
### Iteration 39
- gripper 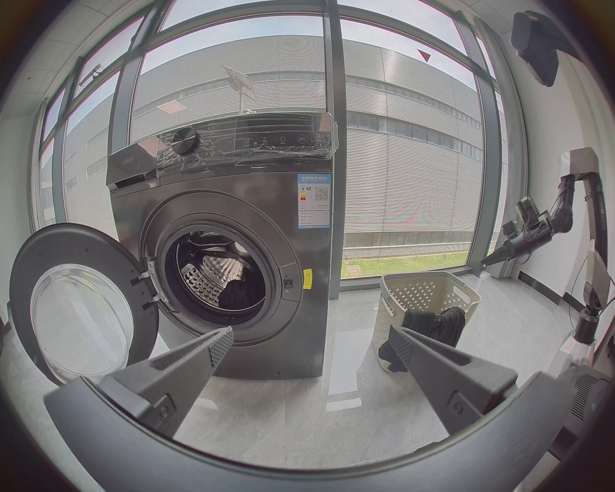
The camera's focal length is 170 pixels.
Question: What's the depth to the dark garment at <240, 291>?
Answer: 0.569 metres

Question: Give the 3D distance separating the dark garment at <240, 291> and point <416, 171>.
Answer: 1.239 metres


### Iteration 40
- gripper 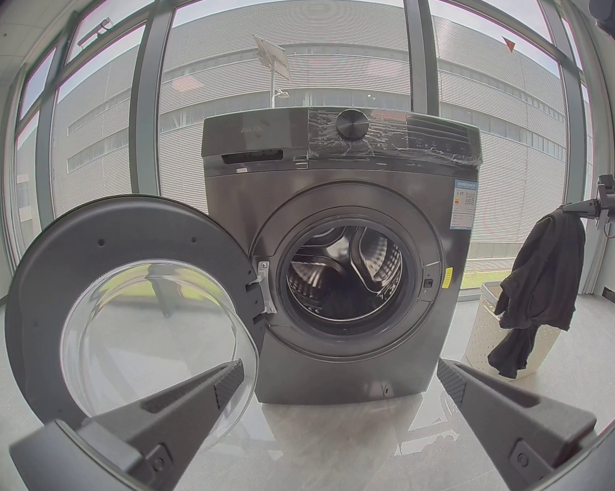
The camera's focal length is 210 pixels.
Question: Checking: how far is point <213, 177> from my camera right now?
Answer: 0.398 metres

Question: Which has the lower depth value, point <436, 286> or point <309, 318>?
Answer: point <436, 286>

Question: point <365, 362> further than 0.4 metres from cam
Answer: yes

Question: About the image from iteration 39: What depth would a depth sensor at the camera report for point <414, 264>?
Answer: 1.196 metres


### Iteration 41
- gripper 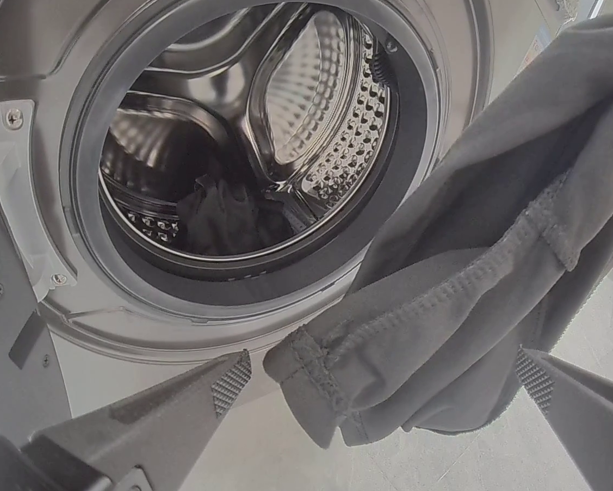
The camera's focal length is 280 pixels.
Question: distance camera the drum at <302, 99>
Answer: 0.492 metres

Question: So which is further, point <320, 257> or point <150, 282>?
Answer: point <320, 257>

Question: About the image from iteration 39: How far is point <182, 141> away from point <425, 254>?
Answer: 1.548 metres

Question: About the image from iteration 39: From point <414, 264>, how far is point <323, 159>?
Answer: 1.264 metres

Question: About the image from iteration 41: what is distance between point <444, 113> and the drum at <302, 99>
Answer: 0.321 metres

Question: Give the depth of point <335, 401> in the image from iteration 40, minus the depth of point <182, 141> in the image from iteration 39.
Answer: 0.315 metres

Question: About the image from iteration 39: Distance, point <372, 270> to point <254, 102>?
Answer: 1.342 metres

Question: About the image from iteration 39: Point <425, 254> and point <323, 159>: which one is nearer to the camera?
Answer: point <323, 159>

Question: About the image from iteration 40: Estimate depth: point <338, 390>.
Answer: 0.546 metres

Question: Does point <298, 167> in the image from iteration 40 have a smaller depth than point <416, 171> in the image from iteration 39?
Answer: yes

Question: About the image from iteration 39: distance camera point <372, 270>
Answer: 1.165 metres

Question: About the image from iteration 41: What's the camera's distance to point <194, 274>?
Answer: 0.314 metres

